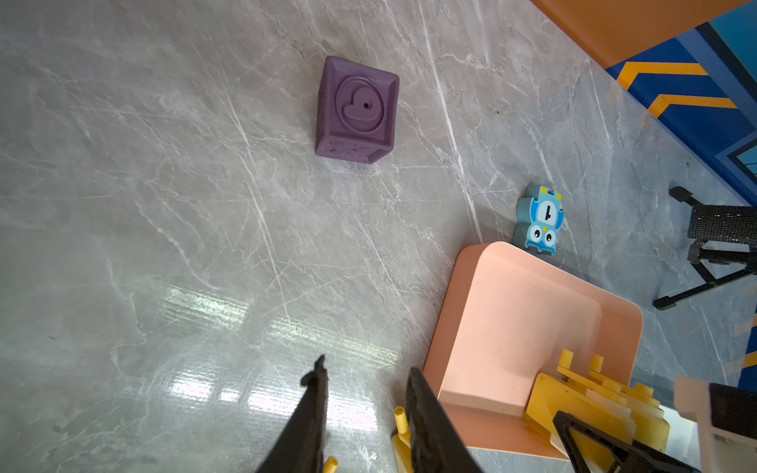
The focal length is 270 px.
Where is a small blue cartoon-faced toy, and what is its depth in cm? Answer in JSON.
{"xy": [540, 212], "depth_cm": 30.1}
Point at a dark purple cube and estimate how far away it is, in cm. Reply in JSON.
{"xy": [358, 92], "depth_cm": 19.6}
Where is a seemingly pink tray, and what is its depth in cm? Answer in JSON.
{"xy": [519, 311], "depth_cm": 31.7}
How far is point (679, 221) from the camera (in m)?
0.419
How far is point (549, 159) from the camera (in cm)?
32.7
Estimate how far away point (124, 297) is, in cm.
19.8
